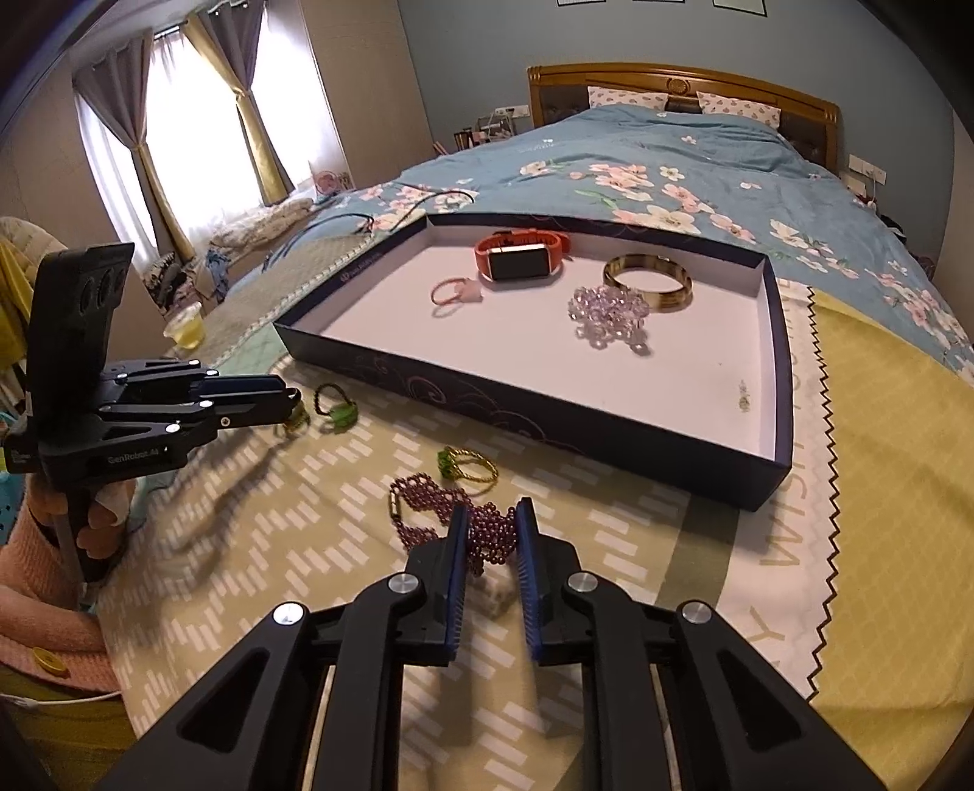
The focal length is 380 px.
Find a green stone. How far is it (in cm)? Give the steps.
Location: (466, 466)
Opposite edges: (437, 462), (496, 468)
Size in the image = √((496 - 437)² + (468 - 462)²) = 59 px
Physical size ≈ 2.4 cm
Distance = focal length × physical size / size in the image = 380 × 2.4 / 59 = 15.5 cm
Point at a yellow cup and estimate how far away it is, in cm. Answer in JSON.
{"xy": [186, 326], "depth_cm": 29.8}
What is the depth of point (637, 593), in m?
0.110
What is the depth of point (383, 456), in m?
0.170
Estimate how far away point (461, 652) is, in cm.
10.8
